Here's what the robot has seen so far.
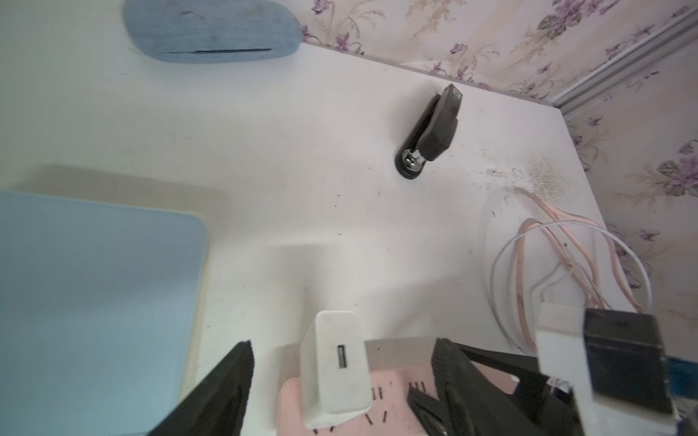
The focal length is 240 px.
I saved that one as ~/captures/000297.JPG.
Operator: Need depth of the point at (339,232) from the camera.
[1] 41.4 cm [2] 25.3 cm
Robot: 2
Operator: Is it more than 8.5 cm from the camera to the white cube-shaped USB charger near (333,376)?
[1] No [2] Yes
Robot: 2
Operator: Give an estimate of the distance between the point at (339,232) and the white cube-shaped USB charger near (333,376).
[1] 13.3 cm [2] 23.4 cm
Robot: 1
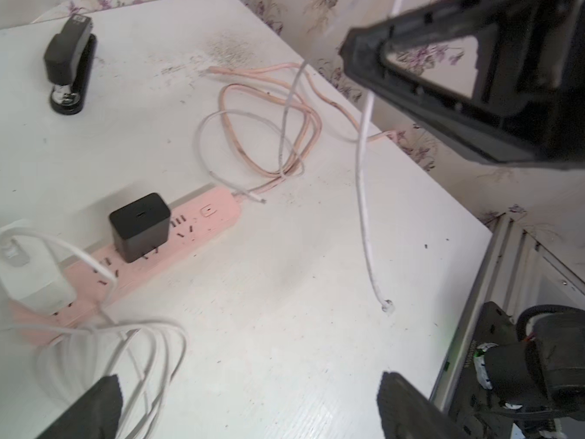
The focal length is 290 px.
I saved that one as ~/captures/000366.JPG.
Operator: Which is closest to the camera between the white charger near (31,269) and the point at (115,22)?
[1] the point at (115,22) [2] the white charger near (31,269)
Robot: 2
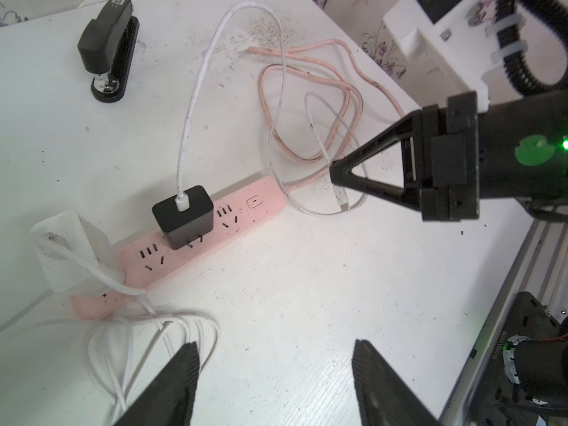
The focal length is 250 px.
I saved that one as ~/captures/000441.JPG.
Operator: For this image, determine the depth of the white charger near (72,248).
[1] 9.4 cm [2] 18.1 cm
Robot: 2
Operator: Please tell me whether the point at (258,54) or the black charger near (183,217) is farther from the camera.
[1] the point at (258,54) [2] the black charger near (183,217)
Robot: 1
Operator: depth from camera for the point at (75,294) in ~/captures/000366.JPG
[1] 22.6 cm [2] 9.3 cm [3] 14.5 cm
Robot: 1
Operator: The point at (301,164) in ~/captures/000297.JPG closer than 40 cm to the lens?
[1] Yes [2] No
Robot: 1
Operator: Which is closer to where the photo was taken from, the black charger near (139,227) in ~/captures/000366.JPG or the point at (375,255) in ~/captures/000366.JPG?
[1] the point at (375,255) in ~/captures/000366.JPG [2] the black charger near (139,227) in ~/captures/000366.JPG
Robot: 2
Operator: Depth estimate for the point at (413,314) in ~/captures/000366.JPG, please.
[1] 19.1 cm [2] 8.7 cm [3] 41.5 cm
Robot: 3
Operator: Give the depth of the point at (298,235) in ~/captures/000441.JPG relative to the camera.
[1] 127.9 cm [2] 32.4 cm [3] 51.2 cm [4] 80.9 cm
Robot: 2
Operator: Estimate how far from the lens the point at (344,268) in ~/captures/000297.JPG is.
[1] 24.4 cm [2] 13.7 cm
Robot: 1
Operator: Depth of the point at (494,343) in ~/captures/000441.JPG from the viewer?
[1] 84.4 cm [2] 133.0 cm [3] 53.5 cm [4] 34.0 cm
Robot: 4
